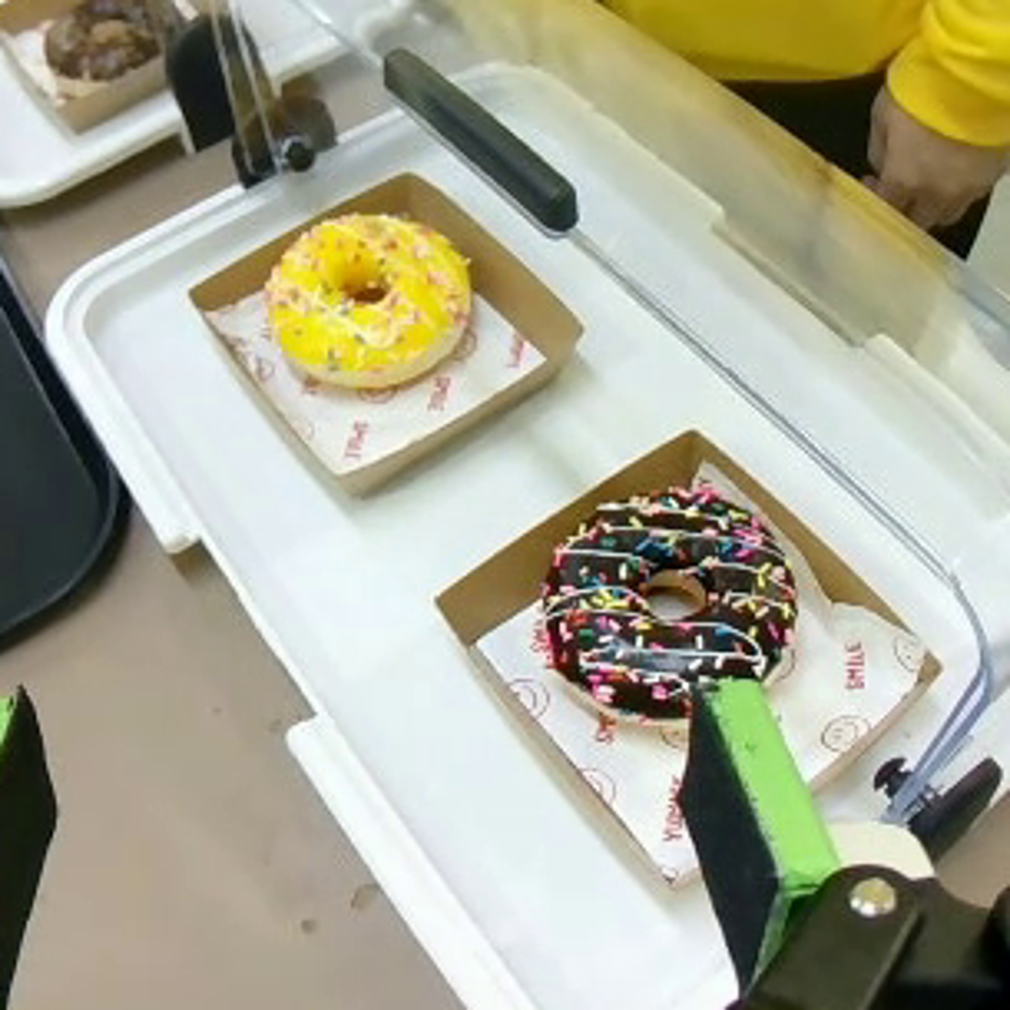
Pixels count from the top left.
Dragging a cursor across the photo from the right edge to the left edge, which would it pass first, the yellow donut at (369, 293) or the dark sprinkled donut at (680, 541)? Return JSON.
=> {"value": "the dark sprinkled donut"}
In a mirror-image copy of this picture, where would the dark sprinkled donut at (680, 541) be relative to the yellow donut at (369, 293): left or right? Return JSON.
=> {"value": "left"}
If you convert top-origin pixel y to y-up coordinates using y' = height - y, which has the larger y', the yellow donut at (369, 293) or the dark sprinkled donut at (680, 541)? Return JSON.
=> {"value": "the yellow donut"}
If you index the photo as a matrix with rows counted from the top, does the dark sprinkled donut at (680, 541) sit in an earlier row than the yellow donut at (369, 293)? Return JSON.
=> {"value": "no"}
